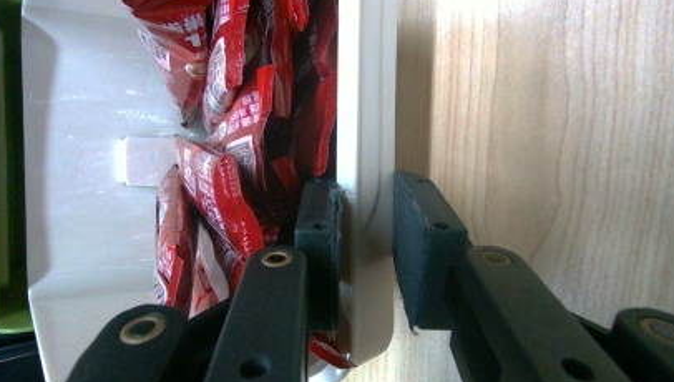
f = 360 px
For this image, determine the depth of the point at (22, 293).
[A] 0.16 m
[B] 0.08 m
A
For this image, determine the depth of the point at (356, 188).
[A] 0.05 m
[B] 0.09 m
B
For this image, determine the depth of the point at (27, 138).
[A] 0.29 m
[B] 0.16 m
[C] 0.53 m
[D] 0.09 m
B
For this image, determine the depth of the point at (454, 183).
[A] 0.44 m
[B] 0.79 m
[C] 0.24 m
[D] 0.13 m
D
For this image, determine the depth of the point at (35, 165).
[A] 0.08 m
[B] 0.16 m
B
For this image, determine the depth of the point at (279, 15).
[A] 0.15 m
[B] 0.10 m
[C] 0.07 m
B
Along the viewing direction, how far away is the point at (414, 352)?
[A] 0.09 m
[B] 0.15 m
B
